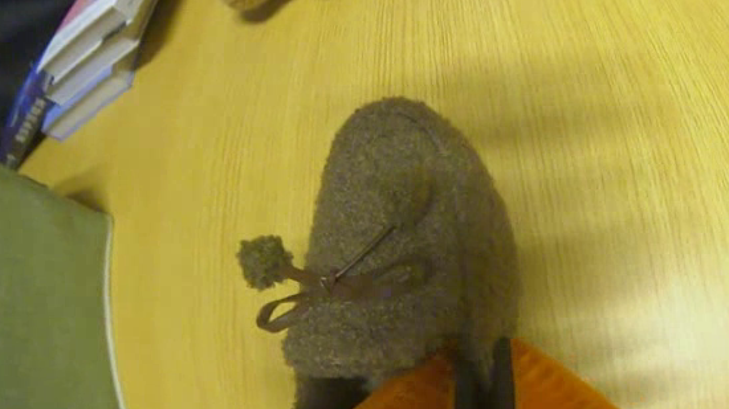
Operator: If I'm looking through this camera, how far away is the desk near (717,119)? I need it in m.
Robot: About 0.167 metres.
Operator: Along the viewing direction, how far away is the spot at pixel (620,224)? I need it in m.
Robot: It's about 0.179 metres away.
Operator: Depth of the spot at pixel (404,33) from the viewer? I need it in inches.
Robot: 10.7 inches or so.
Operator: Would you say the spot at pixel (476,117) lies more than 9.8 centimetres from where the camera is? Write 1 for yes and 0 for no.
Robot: 1
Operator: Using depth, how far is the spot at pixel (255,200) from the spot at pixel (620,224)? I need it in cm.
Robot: Somewhere around 21.7 centimetres.
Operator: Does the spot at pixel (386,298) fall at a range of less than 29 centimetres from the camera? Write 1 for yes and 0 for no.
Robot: 1
